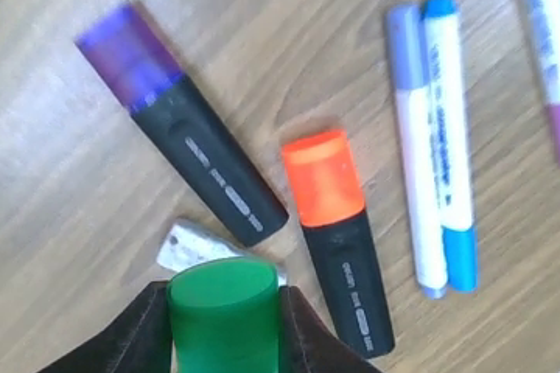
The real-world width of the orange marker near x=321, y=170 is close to 3 cm.
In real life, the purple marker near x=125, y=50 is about 10 cm long.
